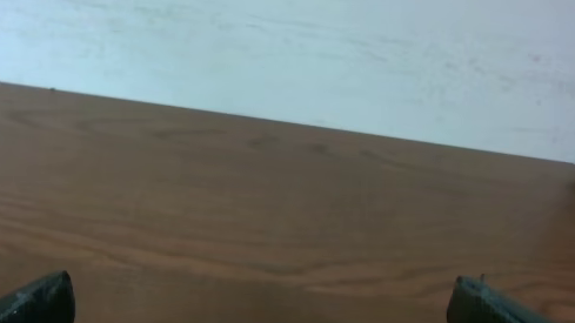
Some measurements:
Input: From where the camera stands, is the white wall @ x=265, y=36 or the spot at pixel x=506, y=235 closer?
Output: the spot at pixel x=506, y=235
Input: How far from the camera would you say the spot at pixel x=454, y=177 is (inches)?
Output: 21.8 in
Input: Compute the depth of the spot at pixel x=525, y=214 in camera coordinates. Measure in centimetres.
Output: 50.2 cm
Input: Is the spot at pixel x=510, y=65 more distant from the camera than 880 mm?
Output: no
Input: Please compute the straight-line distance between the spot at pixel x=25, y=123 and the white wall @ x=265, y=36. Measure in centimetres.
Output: 34.4 cm
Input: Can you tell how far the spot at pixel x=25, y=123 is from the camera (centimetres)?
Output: 47.2 cm
